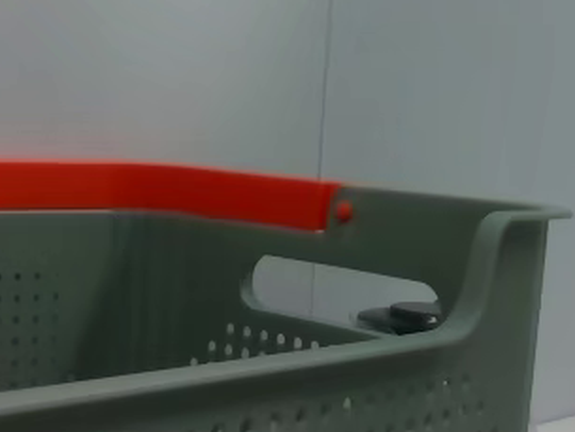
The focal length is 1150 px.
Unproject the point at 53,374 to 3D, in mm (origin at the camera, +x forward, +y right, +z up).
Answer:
(553, -113, -76)

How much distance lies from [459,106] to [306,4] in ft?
0.519

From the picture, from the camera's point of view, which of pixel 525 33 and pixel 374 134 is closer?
pixel 374 134

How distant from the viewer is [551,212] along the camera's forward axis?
0.396m

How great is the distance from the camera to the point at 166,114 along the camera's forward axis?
606 millimetres

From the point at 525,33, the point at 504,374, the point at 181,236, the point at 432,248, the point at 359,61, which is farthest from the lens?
the point at 525,33

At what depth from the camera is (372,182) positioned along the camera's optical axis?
2.368ft

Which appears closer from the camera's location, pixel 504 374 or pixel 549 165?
pixel 504 374

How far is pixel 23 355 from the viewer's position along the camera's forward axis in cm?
54.1

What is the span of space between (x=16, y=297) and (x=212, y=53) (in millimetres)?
176

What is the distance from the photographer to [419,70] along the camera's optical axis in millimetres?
742

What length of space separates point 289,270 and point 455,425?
0.322 meters

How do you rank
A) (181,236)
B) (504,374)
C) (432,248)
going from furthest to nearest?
(181,236) > (432,248) > (504,374)

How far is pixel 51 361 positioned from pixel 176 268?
75mm

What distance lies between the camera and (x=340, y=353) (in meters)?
0.312

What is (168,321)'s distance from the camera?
1.861 ft

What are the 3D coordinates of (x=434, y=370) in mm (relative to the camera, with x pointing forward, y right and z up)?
(357, 45, -47)

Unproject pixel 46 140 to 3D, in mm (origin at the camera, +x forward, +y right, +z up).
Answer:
(558, -119, 37)

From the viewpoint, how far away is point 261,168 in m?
0.658

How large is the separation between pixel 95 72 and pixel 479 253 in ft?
0.891

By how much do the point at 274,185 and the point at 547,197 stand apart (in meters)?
0.378

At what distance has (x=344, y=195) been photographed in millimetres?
511

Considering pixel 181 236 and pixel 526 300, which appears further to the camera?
pixel 181 236
